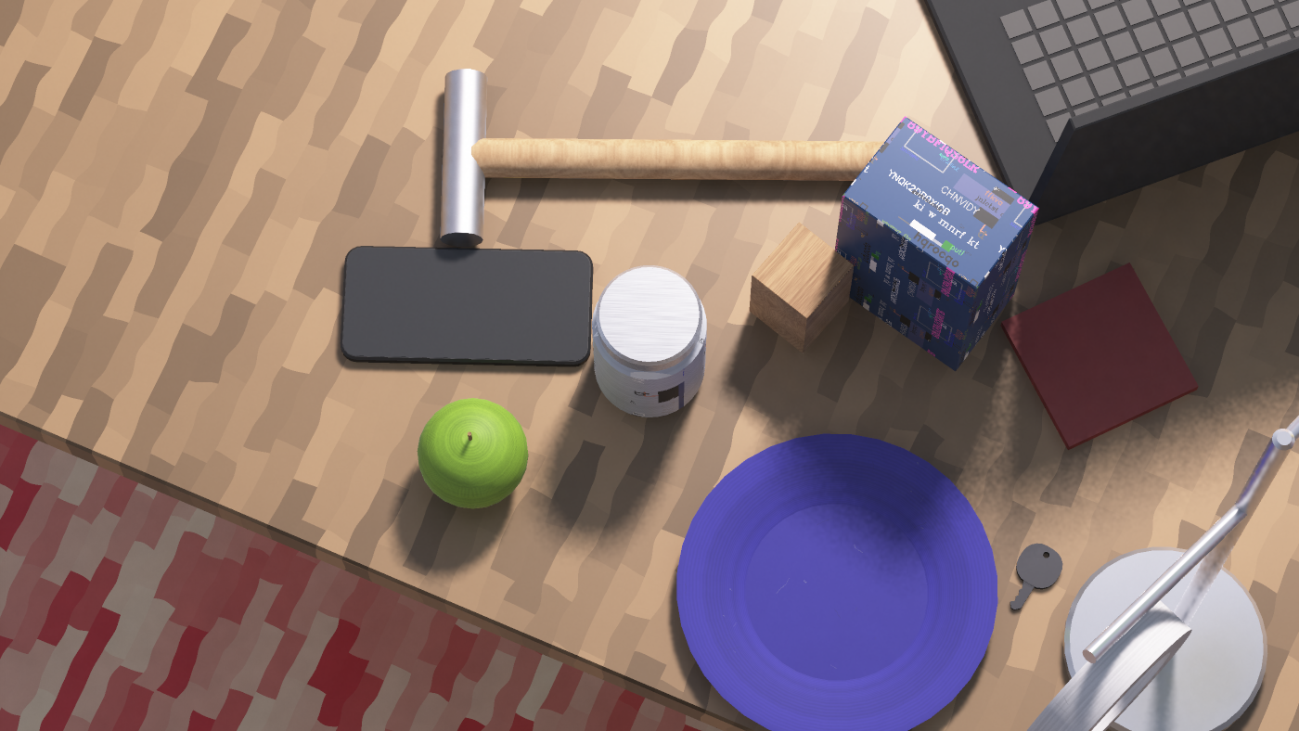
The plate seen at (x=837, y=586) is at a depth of 2.17 m.
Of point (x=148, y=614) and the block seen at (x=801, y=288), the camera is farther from point (x=148, y=614).
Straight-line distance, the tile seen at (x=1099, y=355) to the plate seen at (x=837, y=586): 0.22 m.
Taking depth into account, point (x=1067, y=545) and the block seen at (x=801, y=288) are 0.23 m apart.
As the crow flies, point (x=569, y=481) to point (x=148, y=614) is 0.98 m.
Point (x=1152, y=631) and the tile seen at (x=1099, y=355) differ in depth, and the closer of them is point (x=1152, y=631).
